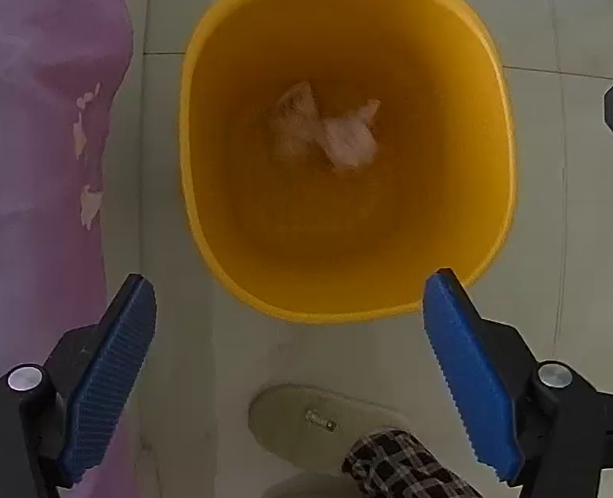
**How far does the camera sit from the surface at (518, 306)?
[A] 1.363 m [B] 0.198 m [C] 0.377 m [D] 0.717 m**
D

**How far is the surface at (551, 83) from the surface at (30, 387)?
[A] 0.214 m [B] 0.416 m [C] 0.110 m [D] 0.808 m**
D

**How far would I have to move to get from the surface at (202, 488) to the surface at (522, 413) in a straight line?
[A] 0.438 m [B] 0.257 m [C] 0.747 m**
C

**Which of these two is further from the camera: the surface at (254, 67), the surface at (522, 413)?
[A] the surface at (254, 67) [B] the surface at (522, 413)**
A

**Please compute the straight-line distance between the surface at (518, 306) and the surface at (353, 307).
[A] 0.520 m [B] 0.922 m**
A

